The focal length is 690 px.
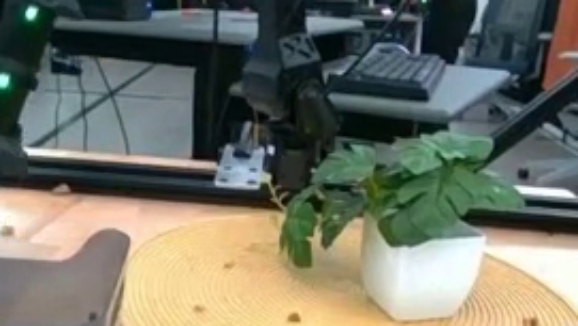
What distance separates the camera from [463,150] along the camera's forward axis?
0.495 meters

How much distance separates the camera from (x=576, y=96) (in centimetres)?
76.1

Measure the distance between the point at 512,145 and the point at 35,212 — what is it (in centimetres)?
50.8

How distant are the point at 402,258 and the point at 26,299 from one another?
0.857 feet

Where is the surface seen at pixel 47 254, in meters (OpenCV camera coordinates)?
(-0.217, 0.082, 0.593)

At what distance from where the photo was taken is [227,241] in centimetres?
64.7

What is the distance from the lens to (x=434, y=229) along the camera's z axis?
475 mm

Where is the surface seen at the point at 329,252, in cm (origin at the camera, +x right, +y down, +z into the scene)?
(3.5, 8.3, 63.9)

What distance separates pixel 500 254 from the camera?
698 mm

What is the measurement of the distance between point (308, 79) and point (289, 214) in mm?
187

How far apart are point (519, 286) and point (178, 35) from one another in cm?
79.2

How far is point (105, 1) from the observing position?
4.265 ft

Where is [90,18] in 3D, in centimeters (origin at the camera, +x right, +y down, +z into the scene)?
(-37.9, -27.4, 130.6)

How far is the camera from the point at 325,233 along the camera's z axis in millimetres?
536

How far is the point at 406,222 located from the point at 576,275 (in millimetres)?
265

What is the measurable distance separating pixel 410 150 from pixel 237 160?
0.379 metres

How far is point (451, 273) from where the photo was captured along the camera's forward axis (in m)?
0.516

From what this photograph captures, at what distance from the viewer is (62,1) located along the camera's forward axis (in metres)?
0.554
